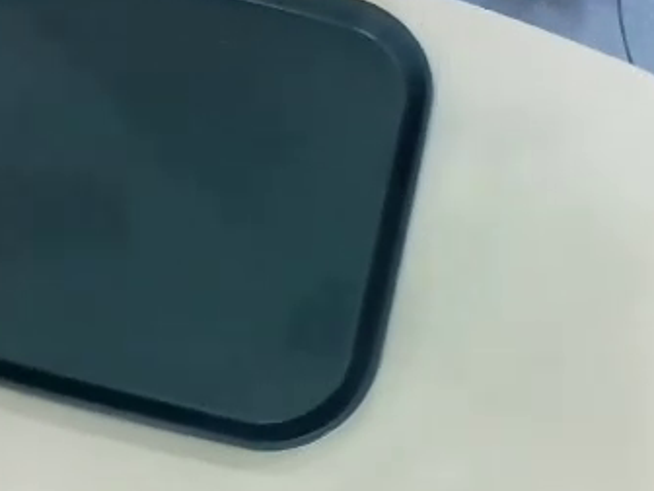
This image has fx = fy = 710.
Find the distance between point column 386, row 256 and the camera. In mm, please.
381 millimeters
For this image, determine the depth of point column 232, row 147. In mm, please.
391 millimeters
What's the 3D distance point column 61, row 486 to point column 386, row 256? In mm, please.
214 millimeters
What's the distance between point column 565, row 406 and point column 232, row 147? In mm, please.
242 millimeters
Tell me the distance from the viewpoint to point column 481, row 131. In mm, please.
421 millimeters
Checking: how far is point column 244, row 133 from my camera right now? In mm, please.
394 millimeters
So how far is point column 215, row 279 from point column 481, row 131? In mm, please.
184 millimeters
